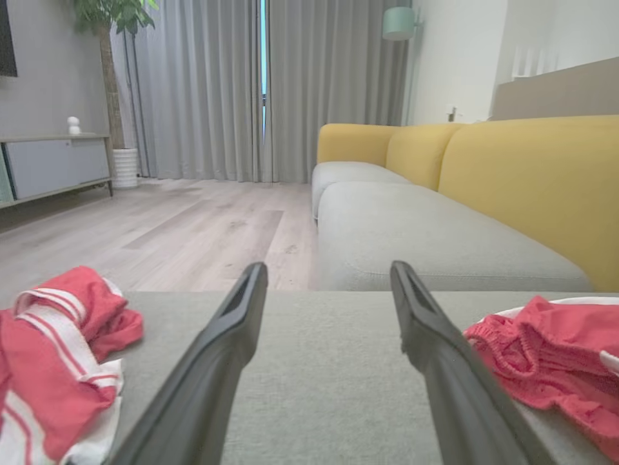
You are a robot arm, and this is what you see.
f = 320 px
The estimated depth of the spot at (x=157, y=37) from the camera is 10.9 ft.
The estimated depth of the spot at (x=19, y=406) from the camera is 0.8 ft.
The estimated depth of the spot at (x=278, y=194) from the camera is 9.8 ft.
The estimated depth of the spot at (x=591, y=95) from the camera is 3.5 ft.
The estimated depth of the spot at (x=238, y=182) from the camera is 11.9 ft.
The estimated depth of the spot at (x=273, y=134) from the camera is 11.7 ft.
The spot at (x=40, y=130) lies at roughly 7.8 ft from the camera.
